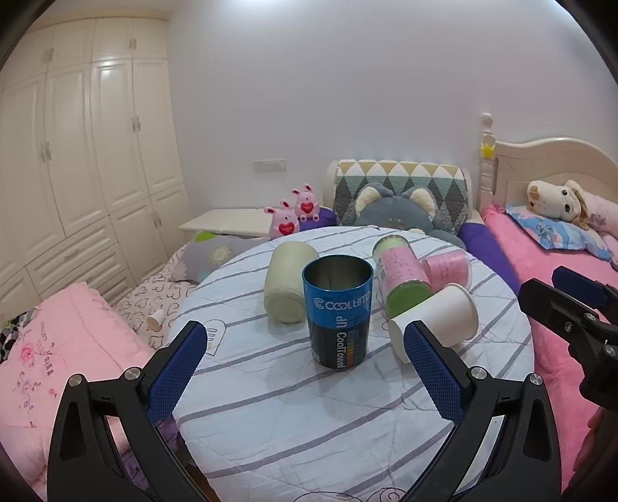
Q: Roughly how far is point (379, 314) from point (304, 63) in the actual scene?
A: 141.8 cm
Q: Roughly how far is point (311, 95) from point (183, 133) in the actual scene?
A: 118.1 cm
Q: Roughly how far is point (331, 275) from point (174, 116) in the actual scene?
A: 216.7 cm
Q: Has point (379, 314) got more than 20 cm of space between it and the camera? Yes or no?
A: yes
